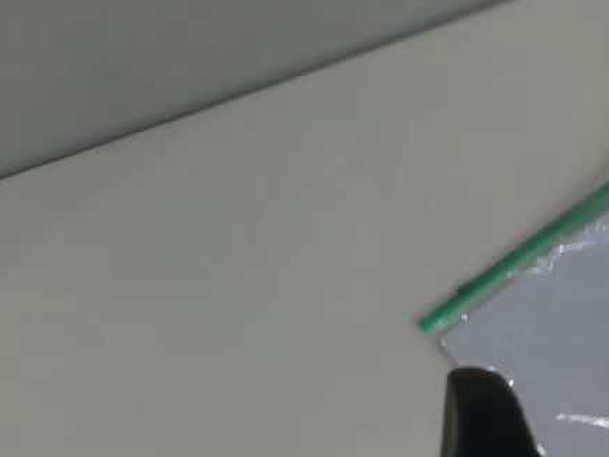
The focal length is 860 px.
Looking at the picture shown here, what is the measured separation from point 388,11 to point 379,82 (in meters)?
0.058

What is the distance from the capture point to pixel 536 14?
0.718 m

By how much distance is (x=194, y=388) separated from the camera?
1.994 feet

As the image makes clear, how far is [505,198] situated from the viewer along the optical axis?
2.173 feet

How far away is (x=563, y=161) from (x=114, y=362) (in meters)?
0.373

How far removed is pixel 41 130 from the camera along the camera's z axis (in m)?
0.614

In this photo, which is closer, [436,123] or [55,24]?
[55,24]

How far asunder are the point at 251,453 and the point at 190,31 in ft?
0.954

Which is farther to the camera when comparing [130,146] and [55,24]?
[130,146]

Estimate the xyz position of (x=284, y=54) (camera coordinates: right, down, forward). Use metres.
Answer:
(-0.015, -0.133, 0.655)

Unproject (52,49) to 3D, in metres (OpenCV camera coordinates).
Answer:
(-0.155, -0.110, 0.534)

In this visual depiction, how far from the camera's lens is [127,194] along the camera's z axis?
25.82 inches

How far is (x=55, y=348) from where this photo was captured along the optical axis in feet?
2.017

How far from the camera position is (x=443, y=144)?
2.226ft

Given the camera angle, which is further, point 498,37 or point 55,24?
point 498,37

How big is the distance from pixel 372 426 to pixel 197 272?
0.169m

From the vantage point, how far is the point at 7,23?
0.493 meters

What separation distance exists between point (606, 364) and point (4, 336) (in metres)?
0.429

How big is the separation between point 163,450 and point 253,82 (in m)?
0.286

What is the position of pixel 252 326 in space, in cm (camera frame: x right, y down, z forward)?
(-3.8, 7.2, 62.3)

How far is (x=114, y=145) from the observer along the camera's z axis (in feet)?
2.193
